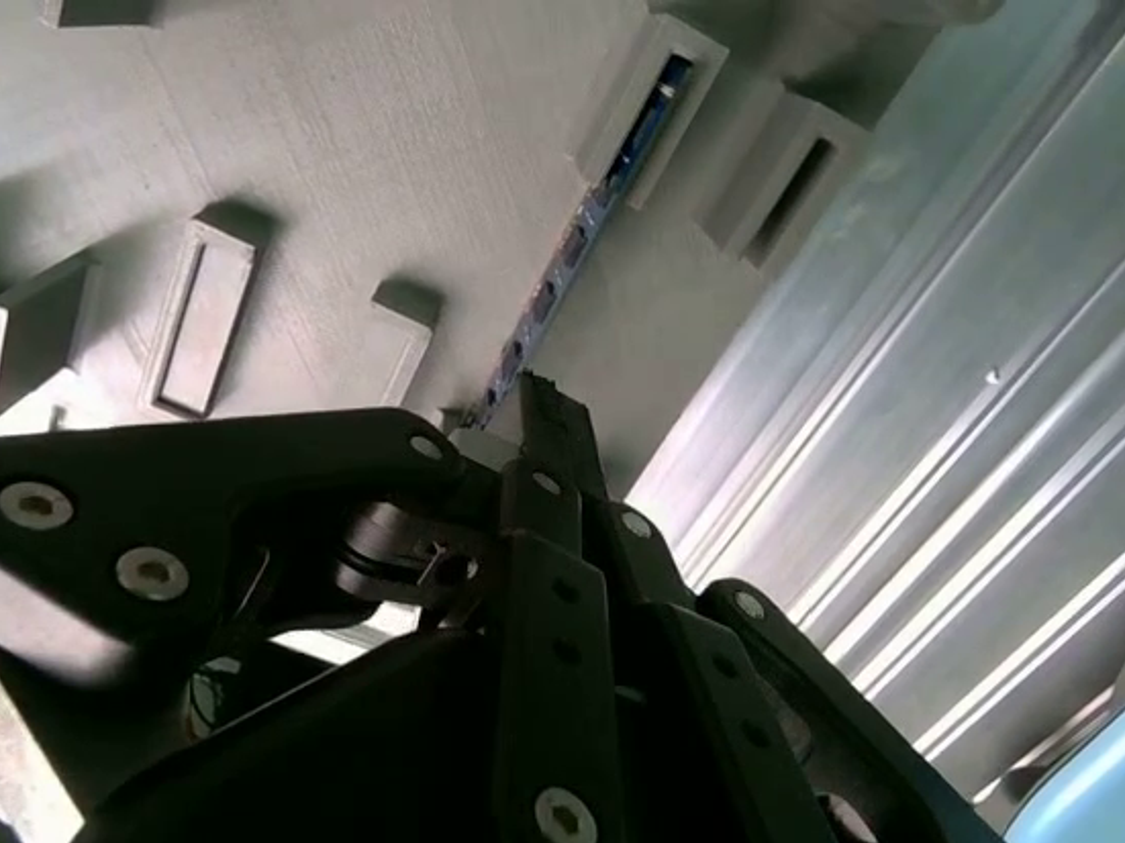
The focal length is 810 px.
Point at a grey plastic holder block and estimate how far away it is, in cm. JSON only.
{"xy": [227, 239], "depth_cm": 19.4}
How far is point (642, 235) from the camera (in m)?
0.202
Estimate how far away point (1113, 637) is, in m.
0.265
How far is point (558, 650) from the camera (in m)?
0.086
